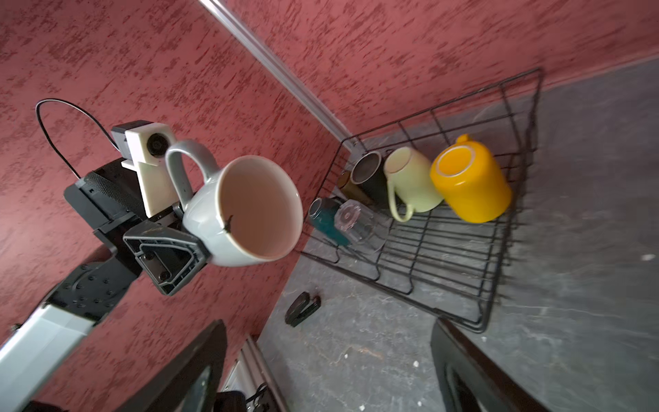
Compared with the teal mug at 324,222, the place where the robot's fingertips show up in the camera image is lower.
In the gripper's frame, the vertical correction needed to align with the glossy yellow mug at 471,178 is 0.023 m down.
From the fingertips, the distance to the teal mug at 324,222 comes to 0.425 m.
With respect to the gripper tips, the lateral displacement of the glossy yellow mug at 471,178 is 0.189 m to the right.
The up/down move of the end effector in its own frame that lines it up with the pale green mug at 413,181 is 0.062 m down.
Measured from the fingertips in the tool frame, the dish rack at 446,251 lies 0.208 m to the right, 0.164 m down and 0.265 m forward.
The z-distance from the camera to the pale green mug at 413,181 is 0.400 m.
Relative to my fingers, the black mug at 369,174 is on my right.
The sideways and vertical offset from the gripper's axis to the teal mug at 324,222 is 0.005 m to the left and 0.184 m down.
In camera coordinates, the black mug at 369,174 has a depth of 0.472 m.
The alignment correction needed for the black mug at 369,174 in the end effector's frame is 0.085 m to the right and 0.076 m down.
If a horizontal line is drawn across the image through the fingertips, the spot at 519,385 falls below it.
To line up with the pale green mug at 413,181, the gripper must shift right.
